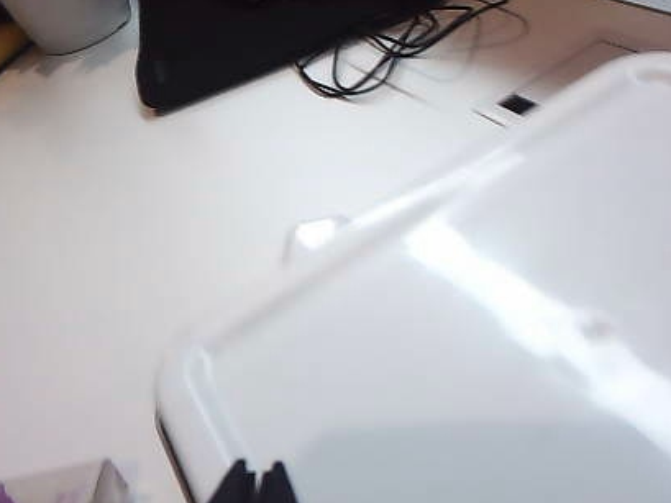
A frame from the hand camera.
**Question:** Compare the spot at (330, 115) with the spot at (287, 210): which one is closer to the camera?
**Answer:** spot at (287, 210)

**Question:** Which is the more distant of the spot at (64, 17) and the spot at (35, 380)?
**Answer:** spot at (64, 17)

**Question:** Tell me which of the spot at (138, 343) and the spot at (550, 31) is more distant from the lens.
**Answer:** spot at (550, 31)

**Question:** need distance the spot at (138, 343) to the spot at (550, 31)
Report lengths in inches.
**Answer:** 15

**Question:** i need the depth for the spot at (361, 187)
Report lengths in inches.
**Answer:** 19

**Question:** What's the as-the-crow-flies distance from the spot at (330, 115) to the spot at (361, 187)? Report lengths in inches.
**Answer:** 4

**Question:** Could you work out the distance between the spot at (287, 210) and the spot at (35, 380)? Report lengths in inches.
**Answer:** 7

